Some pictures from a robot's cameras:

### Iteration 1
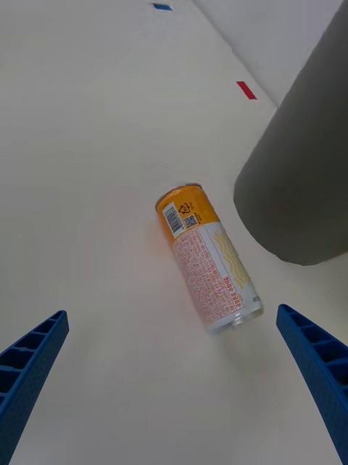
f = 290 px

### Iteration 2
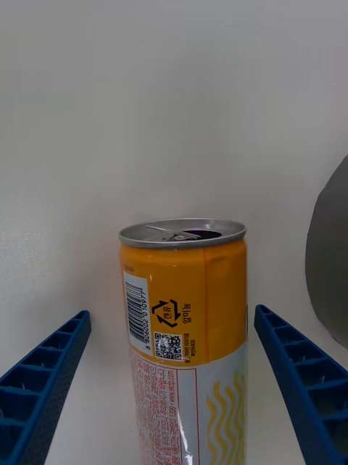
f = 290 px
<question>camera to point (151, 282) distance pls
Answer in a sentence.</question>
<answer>I'd estimate 99mm.</answer>
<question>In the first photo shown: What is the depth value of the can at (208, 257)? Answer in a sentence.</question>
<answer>The camera is 240mm from the can at (208, 257).</answer>
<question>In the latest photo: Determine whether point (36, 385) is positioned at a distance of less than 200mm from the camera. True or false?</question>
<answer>True</answer>
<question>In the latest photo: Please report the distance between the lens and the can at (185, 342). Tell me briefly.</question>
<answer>100mm.</answer>
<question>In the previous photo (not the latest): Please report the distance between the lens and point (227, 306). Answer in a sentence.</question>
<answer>Its depth is about 226mm.</answer>
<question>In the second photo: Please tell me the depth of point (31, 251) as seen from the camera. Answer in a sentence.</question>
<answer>It's 131mm away.</answer>
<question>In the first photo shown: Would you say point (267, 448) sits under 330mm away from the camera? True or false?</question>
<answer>True</answer>
